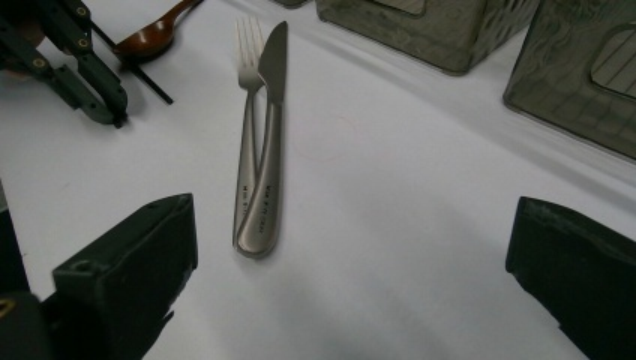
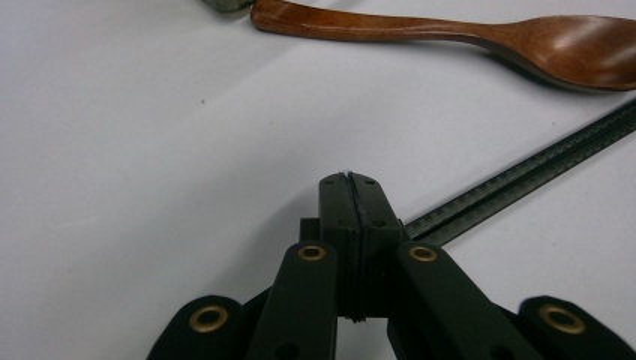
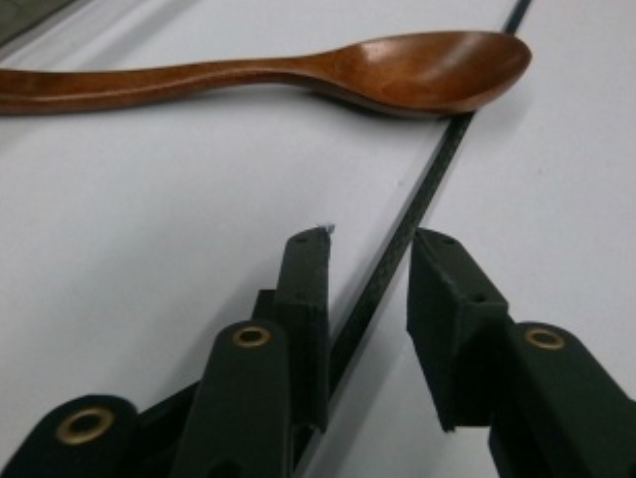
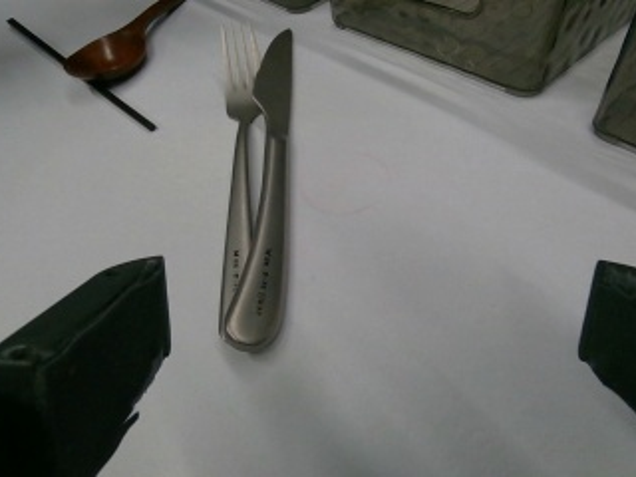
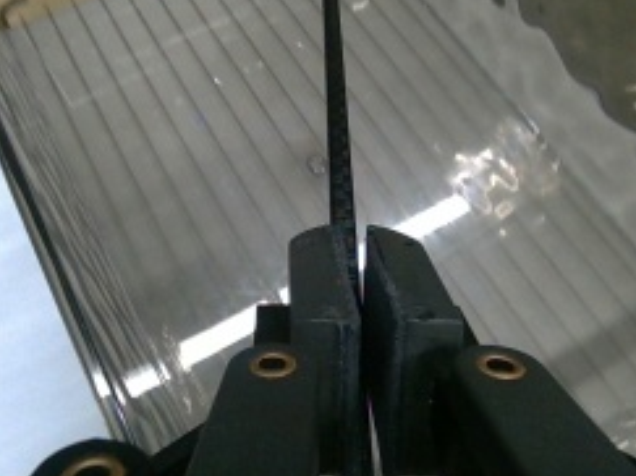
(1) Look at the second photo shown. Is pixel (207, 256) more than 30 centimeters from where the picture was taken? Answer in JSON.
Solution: {"result": false}
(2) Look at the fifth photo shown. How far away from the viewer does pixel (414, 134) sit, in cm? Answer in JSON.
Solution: {"result_cm": 20.0}
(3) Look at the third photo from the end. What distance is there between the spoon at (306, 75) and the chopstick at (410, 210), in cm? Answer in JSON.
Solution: {"result_cm": 5.5}
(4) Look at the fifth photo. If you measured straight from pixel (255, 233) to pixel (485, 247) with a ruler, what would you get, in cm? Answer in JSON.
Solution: {"result_cm": 7.4}
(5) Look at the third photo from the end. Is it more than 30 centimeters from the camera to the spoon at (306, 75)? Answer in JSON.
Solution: {"result": false}
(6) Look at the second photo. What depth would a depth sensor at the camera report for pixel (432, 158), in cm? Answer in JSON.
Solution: {"result_cm": 12.7}
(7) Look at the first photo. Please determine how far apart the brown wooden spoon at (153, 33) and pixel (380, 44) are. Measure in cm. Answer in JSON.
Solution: {"result_cm": 19.4}
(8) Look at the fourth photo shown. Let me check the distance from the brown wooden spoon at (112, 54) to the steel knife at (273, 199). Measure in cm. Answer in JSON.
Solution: {"result_cm": 17.7}
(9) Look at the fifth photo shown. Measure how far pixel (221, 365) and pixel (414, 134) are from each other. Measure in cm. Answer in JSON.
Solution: {"result_cm": 10.2}
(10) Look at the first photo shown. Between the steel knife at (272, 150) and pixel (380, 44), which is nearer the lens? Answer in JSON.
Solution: {"result": "steel knife at (272, 150)"}
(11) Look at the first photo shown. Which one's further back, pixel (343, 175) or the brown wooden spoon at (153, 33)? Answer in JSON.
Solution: {"result": "brown wooden spoon at (153, 33)"}
